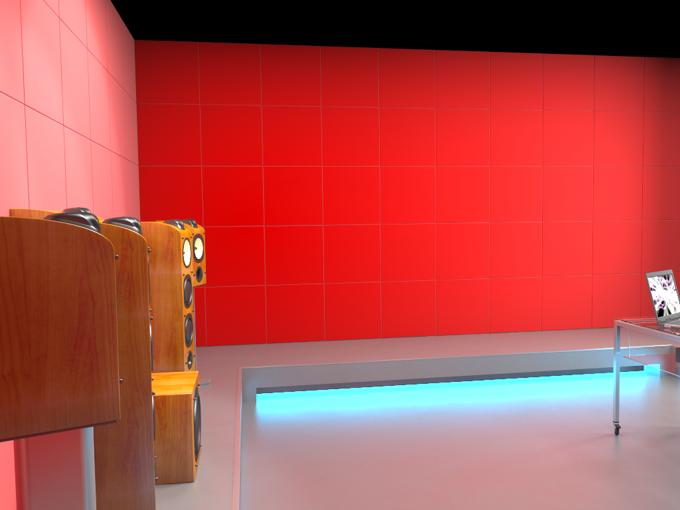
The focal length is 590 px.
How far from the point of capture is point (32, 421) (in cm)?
109

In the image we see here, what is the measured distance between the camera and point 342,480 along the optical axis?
9.56 feet

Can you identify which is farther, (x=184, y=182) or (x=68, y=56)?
(x=184, y=182)

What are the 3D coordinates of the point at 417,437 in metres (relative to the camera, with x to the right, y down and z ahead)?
(0.46, 1.08, 3.47)

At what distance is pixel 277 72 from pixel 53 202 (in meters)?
2.72

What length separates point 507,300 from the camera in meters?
5.33

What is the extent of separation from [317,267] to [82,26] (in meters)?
2.59

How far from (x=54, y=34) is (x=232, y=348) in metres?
2.80

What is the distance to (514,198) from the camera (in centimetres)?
529

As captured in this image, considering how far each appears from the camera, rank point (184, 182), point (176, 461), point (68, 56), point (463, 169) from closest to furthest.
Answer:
point (176, 461), point (68, 56), point (184, 182), point (463, 169)

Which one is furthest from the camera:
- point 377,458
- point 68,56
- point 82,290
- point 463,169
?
point 463,169

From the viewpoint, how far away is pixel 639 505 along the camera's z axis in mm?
2621

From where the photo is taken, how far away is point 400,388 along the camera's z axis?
450 centimetres

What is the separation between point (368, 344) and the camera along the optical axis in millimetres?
4894

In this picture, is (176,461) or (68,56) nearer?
(176,461)

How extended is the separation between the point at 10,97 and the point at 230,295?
115 inches

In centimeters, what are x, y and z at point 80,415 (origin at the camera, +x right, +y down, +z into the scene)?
(-50, 31, 113)

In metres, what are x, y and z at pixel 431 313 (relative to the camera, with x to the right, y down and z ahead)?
(0.82, 0.52, 5.22)

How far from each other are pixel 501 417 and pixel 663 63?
3800mm

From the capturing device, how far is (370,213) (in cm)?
508

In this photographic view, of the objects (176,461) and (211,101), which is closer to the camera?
(176,461)

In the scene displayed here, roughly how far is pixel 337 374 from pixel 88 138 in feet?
7.53

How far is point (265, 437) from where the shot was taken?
3501mm
